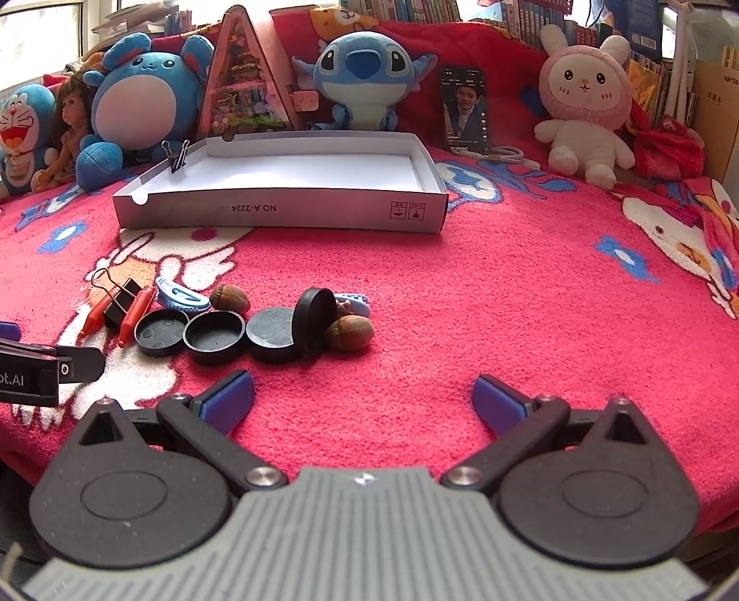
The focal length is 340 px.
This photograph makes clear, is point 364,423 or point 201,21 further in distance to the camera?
point 201,21

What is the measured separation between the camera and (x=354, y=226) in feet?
0.880

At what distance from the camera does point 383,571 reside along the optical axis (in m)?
0.035

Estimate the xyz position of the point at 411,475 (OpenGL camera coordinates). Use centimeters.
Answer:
(0.9, -3.3, -5.6)

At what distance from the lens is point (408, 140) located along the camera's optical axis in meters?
0.430

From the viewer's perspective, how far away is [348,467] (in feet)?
0.393

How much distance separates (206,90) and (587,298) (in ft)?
1.830

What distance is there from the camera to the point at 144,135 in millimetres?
422

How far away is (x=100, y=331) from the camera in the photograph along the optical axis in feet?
0.542

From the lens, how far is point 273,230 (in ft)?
0.879

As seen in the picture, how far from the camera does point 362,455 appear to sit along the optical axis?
4.89 inches

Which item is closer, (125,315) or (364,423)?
(364,423)

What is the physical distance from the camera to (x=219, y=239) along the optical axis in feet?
0.833

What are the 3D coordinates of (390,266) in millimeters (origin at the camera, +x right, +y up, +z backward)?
(17, 19, -233)

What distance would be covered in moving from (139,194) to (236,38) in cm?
29.9

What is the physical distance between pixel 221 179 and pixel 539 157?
47.6 centimetres

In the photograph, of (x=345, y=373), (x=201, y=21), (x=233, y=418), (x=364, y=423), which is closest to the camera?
(x=233, y=418)

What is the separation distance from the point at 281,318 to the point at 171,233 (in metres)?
0.166

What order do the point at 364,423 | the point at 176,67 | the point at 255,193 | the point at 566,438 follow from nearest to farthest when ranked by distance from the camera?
the point at 566,438 → the point at 364,423 → the point at 255,193 → the point at 176,67

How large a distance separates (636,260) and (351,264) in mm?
280

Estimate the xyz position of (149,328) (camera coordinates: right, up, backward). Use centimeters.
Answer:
(-12.3, -2.0, -16.9)

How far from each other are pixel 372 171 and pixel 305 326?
0.916 feet

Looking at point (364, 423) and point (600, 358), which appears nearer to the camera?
point (364, 423)
